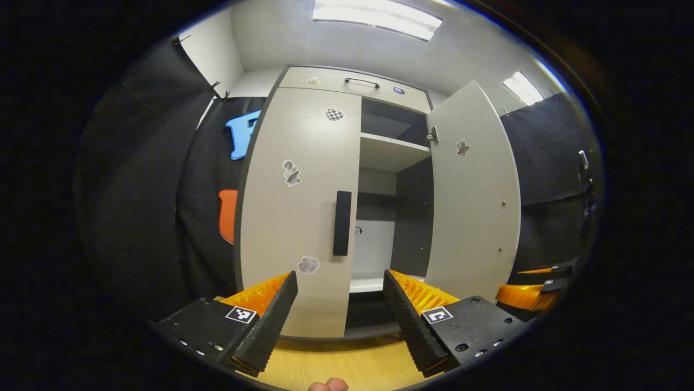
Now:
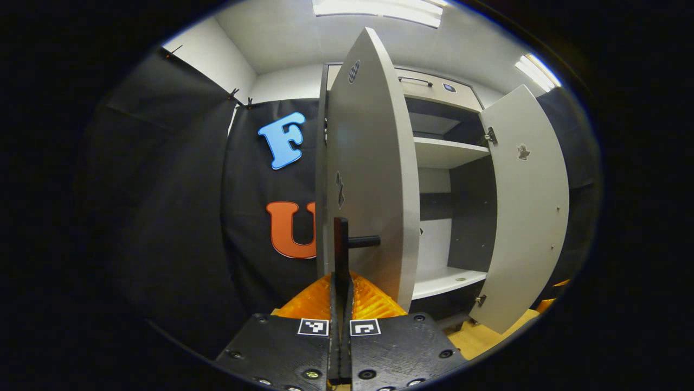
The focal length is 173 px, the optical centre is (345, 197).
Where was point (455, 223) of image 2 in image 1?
[397, 226]
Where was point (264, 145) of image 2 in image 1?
[228, 136]
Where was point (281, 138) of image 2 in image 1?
[244, 131]
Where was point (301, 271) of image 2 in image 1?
hidden
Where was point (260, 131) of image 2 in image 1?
[228, 123]
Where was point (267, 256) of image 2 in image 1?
[213, 242]
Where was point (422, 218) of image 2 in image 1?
[360, 217]
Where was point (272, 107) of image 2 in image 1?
[244, 102]
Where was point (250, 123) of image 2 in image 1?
[221, 114]
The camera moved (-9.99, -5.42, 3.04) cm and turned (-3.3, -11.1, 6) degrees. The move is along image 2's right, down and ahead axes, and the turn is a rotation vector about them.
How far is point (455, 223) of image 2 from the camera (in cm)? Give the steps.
Match in image 1: (397, 226)
Lens distortion: too large to triangulate
Depth ≈ 59.6 cm
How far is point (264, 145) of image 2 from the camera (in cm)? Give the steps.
Match in image 1: (228, 136)
Lens distortion: too large to triangulate
Depth ≈ 72.3 cm
